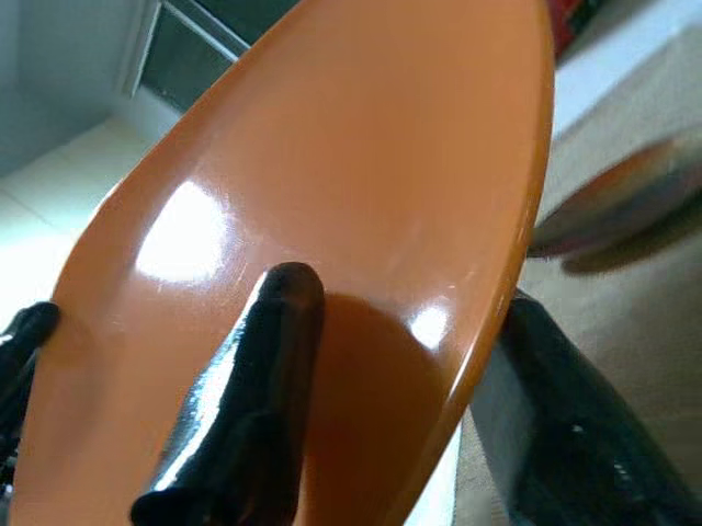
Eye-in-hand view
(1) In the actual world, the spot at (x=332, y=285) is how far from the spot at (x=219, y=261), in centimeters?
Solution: 6.0 centimeters
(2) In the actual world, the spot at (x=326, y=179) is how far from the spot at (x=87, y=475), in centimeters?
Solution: 12.6 centimeters
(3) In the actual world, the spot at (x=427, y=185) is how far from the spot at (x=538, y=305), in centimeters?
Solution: 3.7 centimeters
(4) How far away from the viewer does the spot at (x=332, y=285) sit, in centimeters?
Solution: 10.7 centimeters
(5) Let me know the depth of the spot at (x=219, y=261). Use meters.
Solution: 0.151 meters
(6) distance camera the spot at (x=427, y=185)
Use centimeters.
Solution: 10.4 centimeters
